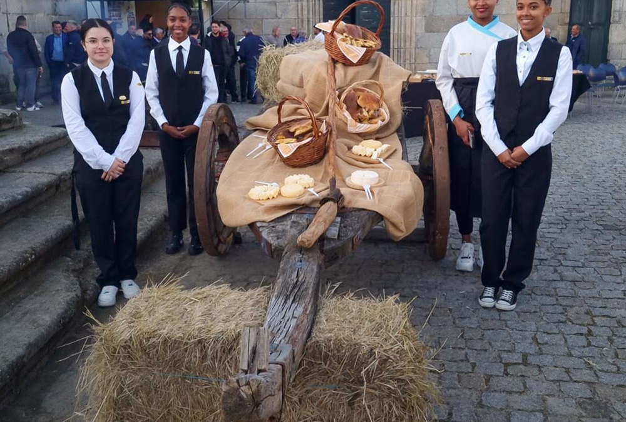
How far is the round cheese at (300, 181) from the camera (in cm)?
393.2
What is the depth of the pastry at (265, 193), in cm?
384.0
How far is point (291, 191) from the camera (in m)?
3.766
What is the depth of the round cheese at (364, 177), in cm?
396.9
